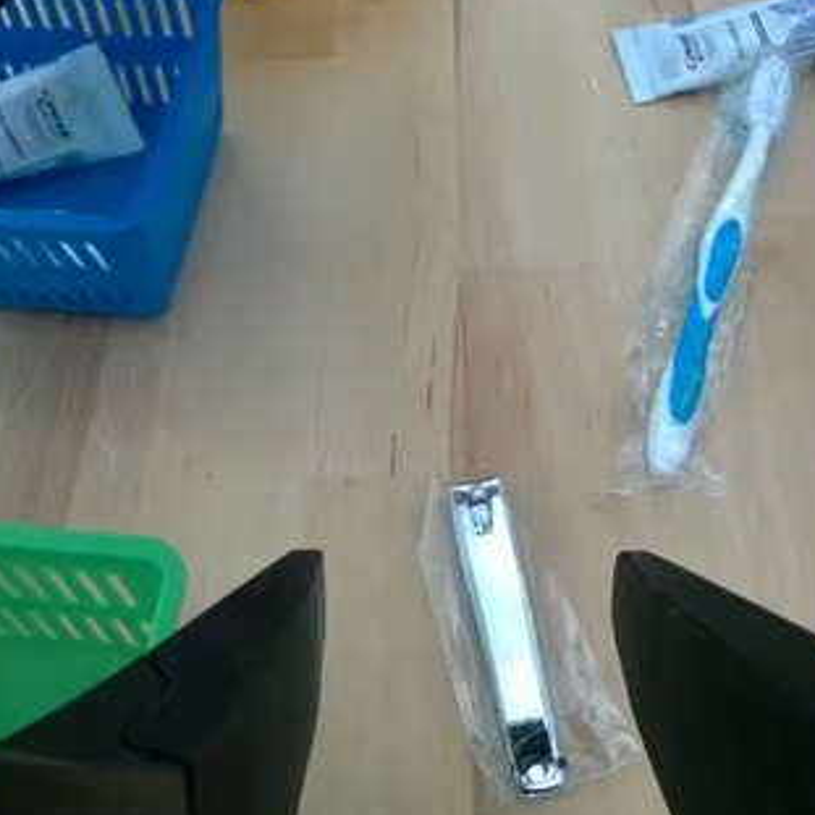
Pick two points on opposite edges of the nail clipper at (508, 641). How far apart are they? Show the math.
Real span ~ 7.8 cm
Opposite edges: (472, 482), (543, 793)
Span in pixels = sqrt((543 - 472)**2 + (793 - 482)**2) = 319 px
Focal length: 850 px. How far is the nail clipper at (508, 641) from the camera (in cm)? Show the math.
Distance = focal length * real span / span in pixels = 850 * 7.8 / 319 = 20.8 cm
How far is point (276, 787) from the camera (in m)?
0.08
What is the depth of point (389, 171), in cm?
29.2
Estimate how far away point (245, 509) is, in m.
0.24
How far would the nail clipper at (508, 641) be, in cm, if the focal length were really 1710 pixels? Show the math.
Distance = focal length * real span / span in pixels = 1710 * 7.8 / 319 = 41.8 cm
